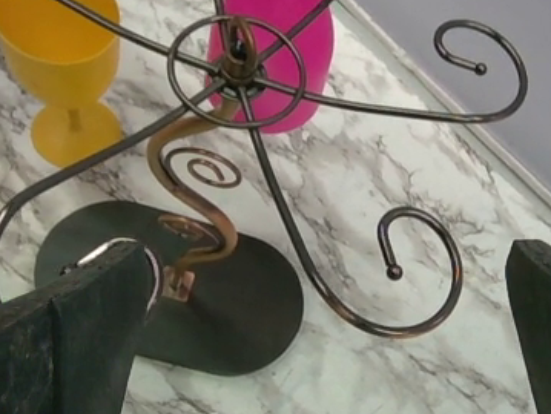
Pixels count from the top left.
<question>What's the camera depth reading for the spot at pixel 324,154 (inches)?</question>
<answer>About 24.4 inches</answer>
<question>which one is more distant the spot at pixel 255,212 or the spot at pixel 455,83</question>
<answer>The spot at pixel 455,83</answer>
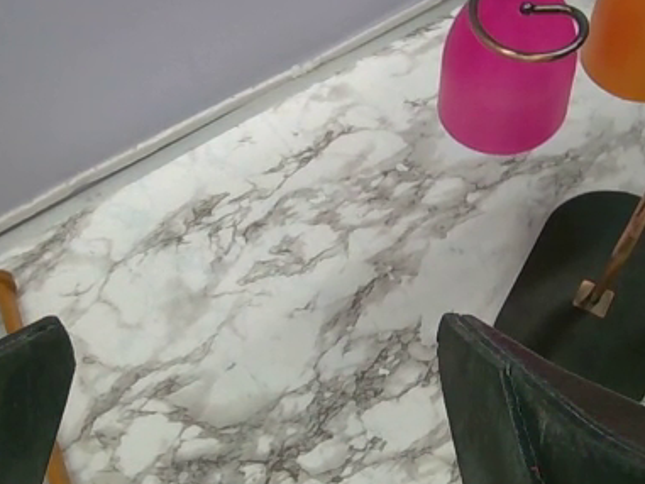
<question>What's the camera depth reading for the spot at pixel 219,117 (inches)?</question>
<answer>About 27.7 inches</answer>
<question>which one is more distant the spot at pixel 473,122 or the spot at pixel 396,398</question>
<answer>The spot at pixel 396,398</answer>
